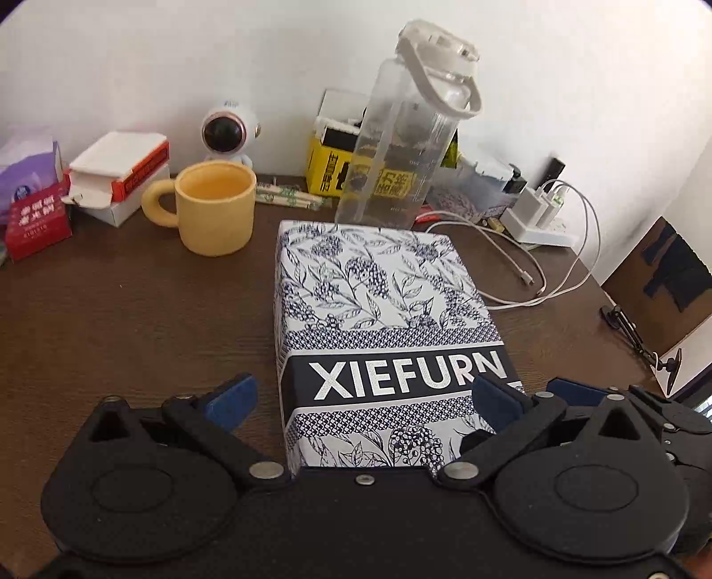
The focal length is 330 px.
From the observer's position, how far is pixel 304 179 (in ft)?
1.627

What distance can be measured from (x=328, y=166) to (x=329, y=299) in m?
0.292

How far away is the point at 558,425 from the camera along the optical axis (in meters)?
0.080

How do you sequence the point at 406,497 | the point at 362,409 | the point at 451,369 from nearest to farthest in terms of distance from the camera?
the point at 406,497, the point at 362,409, the point at 451,369

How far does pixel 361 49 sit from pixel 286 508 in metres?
0.499

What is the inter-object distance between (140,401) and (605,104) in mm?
917

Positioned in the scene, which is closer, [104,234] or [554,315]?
[104,234]

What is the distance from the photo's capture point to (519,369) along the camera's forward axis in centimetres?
36.0

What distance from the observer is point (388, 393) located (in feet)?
0.587

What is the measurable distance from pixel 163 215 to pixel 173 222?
1.5cm

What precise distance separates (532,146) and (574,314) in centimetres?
34.2

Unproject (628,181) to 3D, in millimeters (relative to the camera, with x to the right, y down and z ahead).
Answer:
(759, -323, 699)

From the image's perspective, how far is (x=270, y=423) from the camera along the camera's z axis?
24.5 centimetres

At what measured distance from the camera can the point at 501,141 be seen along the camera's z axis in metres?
0.545

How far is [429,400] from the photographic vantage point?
0.599 feet

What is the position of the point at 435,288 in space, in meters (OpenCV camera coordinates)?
(0.053, -0.004, 0.249)

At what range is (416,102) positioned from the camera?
0.930ft

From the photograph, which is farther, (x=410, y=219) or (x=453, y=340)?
(x=410, y=219)

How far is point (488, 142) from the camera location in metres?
0.540

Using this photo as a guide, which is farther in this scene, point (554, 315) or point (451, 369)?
point (554, 315)

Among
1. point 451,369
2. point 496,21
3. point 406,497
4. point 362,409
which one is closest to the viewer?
point 406,497

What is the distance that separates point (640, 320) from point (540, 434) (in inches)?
45.09

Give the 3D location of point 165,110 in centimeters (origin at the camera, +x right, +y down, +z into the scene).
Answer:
(-28.2, -25.9, 35.7)
